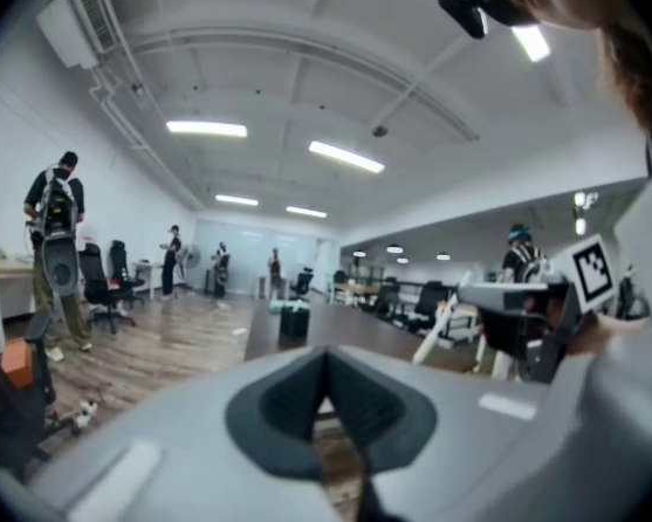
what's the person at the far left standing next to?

The person at the far left is standing next to black office chairs.

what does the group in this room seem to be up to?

testing or recording with wearable handheld gripper rigs

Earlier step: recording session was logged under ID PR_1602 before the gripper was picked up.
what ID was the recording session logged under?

PR_1602

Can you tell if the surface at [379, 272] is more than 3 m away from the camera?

yes

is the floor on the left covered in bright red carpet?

no, it's brownish wood-look flooring

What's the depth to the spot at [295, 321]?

around 0.7 m

